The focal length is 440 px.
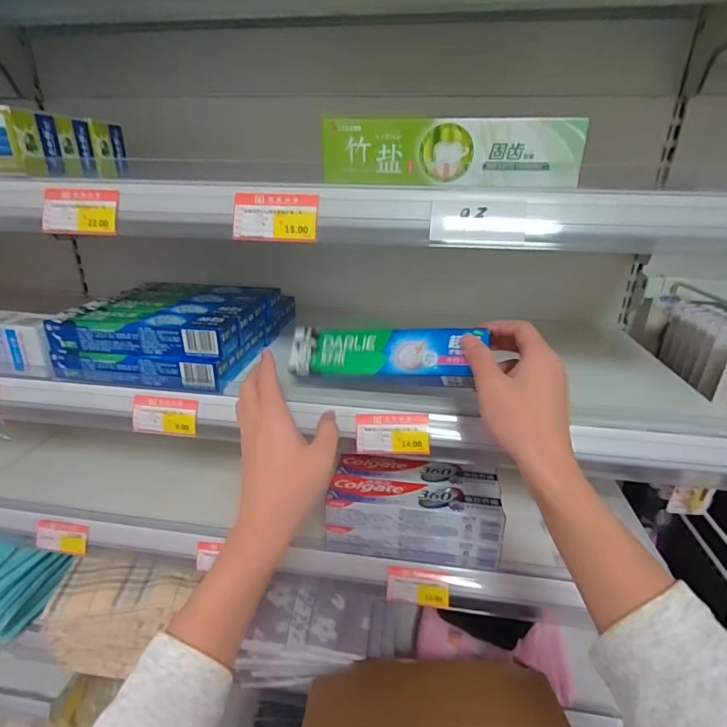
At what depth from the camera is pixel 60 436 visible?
2.473 feet

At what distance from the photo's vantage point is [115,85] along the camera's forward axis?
713 mm

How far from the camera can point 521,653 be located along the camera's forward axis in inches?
24.41

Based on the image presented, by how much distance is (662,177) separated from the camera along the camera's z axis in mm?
593

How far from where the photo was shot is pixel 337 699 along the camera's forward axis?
1.610 feet

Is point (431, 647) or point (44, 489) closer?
point (431, 647)

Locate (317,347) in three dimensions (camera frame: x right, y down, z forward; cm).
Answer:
(-4.4, -1.5, 42.3)

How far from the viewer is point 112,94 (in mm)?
719

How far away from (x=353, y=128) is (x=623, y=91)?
490mm

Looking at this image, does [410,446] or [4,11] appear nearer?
[410,446]

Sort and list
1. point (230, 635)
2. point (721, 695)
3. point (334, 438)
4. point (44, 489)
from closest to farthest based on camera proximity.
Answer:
1. point (721, 695)
2. point (230, 635)
3. point (334, 438)
4. point (44, 489)

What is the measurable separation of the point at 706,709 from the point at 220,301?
519 millimetres

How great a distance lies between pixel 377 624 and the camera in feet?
1.900

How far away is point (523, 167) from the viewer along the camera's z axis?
1.141 feet

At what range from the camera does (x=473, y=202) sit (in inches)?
13.08

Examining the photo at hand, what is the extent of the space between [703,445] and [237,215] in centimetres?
48.0

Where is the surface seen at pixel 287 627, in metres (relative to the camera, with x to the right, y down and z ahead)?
(-0.098, 0.342, 0.570)

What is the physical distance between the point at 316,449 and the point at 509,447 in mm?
144

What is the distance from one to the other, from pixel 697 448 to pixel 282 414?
1.321 feet

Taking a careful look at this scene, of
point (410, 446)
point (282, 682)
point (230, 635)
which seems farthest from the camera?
point (282, 682)

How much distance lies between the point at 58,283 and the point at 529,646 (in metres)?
0.959

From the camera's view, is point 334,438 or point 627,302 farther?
point 627,302

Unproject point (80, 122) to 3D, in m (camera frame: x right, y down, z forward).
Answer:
(-0.287, -0.245, 0.446)
